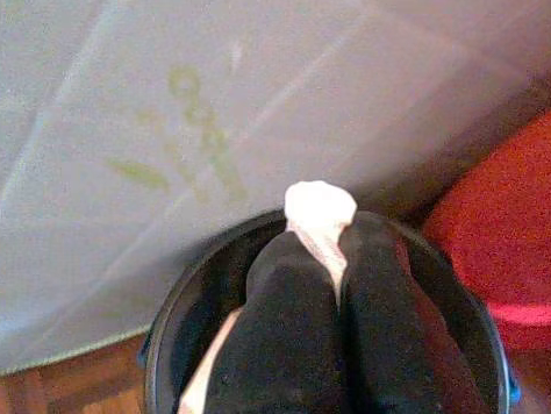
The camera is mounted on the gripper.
- the round black bin at (x=169, y=329) vs the point at (x=448, y=7), which is further away
Return JSON.
- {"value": "round black bin at (x=169, y=329)"}
- How much more depth does the point at (x=186, y=255) have than the point at (x=319, y=6) in centimeters? A rough figure will do. Return JSON.
- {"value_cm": 21}
- is the camera less than 52 centimeters away from the point at (x=301, y=115)
Return JSON.
- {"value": true}
- please estimate depth for the point at (x=220, y=194)
[centimeters] A rough figure will do. Return JSON.
- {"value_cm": 31}
- Assess if the point at (x=122, y=370) is at a larger distance from the camera than the point at (x=57, y=297). Return JSON.
- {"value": true}
- need distance the round black bin at (x=169, y=329) to the point at (x=319, y=6)
[centimeters] A rough figure will do. Return JSON.
- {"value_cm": 28}
